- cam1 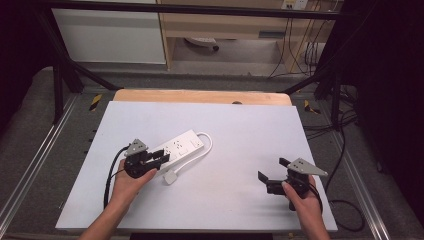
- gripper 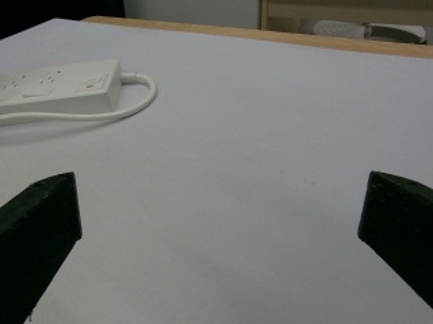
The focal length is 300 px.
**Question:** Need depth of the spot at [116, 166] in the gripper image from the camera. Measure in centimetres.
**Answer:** 23.3

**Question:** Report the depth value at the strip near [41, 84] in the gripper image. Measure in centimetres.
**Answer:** 30.5

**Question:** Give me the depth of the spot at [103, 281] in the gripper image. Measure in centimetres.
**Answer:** 16.0

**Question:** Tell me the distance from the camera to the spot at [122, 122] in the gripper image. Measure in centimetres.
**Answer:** 28.2

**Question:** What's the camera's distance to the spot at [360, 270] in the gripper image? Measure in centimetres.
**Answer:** 15.9

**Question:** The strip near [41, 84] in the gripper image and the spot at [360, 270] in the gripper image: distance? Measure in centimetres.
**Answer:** 33.5

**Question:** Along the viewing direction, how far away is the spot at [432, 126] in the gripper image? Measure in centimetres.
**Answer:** 24.5

